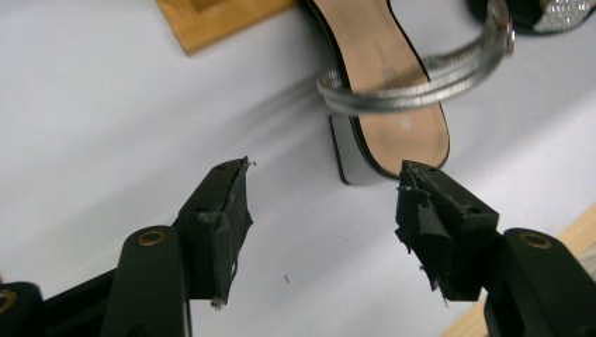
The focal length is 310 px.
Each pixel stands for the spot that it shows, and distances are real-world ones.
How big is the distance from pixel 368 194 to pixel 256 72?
117 millimetres

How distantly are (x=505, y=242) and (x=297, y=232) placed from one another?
143 millimetres

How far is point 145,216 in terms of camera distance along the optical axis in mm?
189

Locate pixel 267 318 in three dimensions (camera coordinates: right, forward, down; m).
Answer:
(-0.018, 0.189, 0.094)

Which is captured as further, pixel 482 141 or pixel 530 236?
pixel 482 141

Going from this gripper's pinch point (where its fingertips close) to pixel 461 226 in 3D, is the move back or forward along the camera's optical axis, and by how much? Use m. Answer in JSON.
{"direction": "back", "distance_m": 0.043}

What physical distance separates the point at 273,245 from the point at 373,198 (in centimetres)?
7.5

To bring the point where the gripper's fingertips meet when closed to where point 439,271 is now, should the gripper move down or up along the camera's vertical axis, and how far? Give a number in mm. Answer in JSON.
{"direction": "down", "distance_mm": 19}

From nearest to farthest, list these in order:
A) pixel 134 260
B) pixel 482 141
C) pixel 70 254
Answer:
pixel 134 260 < pixel 70 254 < pixel 482 141

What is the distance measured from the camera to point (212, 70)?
211 millimetres

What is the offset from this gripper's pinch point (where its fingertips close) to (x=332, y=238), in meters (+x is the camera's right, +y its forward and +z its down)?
(0.013, 0.090, 0.040)

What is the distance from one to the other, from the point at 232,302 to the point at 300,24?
199mm

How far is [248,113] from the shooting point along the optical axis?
0.687 feet

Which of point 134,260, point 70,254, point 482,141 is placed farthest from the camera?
point 482,141

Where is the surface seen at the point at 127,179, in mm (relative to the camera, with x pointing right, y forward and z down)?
(-107, 191, 7)

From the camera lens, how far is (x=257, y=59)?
0.712 ft

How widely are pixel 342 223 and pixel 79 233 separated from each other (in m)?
0.164

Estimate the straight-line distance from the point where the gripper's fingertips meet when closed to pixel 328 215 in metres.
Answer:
0.097

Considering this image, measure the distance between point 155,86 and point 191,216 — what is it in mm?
164

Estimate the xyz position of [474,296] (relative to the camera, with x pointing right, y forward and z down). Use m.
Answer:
(0.044, 0.075, 0.032)

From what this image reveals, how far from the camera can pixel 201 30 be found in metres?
0.204

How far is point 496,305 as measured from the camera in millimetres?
67

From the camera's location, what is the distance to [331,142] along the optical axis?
8.44 inches

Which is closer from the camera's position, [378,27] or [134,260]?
[134,260]

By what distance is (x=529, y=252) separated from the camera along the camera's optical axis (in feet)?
0.207

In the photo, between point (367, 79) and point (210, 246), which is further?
point (367, 79)

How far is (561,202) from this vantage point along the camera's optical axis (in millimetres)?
231
